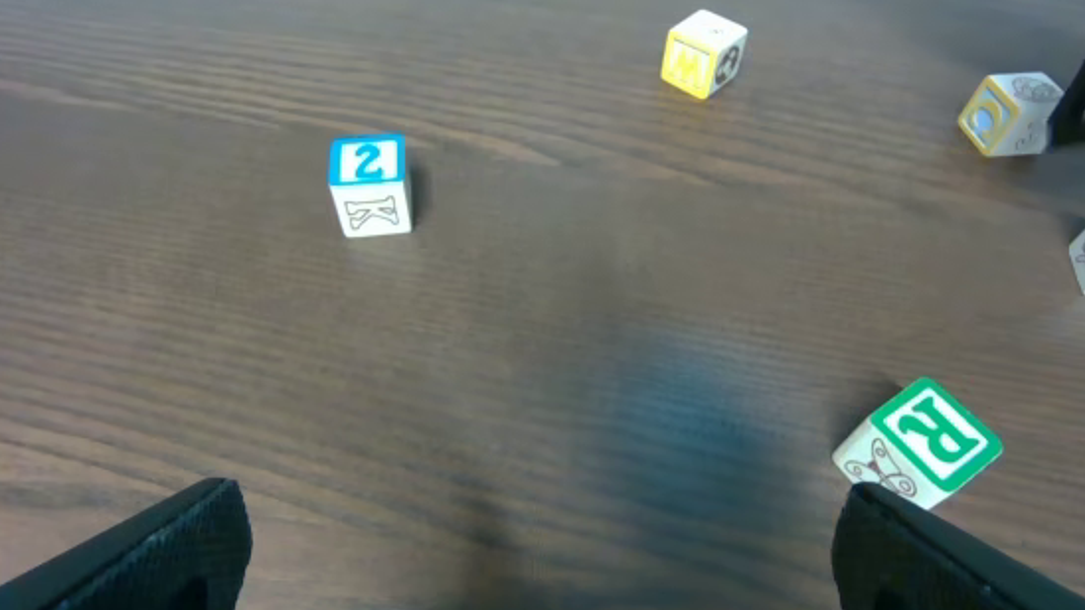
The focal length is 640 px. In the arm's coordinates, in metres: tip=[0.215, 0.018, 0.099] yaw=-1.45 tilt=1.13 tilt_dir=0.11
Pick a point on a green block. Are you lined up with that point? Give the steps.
Green block: pixel (918, 447)
Where the gripper would land if lowered straight down: below the picture
Offset right in the picture ≈ 0.117 m
Offset up in the picture ≈ 0.050 m
Picture right, in the arm's axes = (cos(yaw), sin(yaw)) = (cos(-1.45), sin(-1.45)) = (0.121, -0.993)
Picture up, in the arm's axes = (-sin(yaw), cos(yaw)) = (0.993, 0.121)
Move = offset right * picture right + offset up * picture up = 0.117 * (0.121, -0.993) + 0.050 * (0.993, 0.121) = (0.064, -0.110) m
Target = tip + move = (0.215, 0.018) + (0.064, -0.110) = (0.279, -0.092) m
Length of the move = sqrt(0.064^2 + (-0.110)^2) = 0.127 m
Lined up (within 0.02 m)? 0.127 >= 0.02, so no
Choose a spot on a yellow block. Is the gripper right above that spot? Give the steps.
Yellow block: pixel (702, 58)
Where the gripper would land if lowered straight down: below the picture
Offset right in the picture ≈ 0.085 m
Offset up in the picture ≈ 0.263 m
Picture right, in the arm's axes = (cos(yaw), sin(yaw)) = (cos(-1.45), sin(-1.45)) = (0.121, -0.993)
Picture up, in the arm's axes = (-sin(yaw), cos(yaw)) = (0.993, 0.121)
Move = offset right * picture right + offset up * picture up = 0.085 * (0.121, -0.993) + 0.263 * (0.993, 0.121) = (0.271, -0.053) m
Target = tip + move = (0.215, 0.018) + (0.271, -0.053) = (0.486, -0.035) m
Length of the move = sqrt(0.271^2 + (-0.053)^2) = 0.276 m
Lined up (within 0.02 m)? 0.276 >= 0.02, so no
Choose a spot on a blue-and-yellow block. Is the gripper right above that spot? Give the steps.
Blue-and-yellow block: pixel (1006, 113)
Where the gripper would land if lowered straight down: below the picture
Offset right in the picture ≈ 0.226 m
Offset up in the picture ≈ 0.223 m
Picture right, in the arm's axes = (cos(yaw), sin(yaw)) = (cos(-1.45), sin(-1.45)) = (0.121, -0.993)
Picture up, in the arm's axes = (-sin(yaw), cos(yaw)) = (0.993, 0.121)
Move = offset right * picture right + offset up * picture up = 0.226 * (0.121, -0.993) + 0.223 * (0.993, 0.121) = (0.249, -0.197) m
Target = tip + move = (0.215, 0.018) + (0.249, -0.197) = (0.464, -0.179) m
Length of the move = sqrt(0.249^2 + (-0.197)^2) = 0.318 m
Lined up (within 0.02 m)? 0.318 >= 0.02, so no
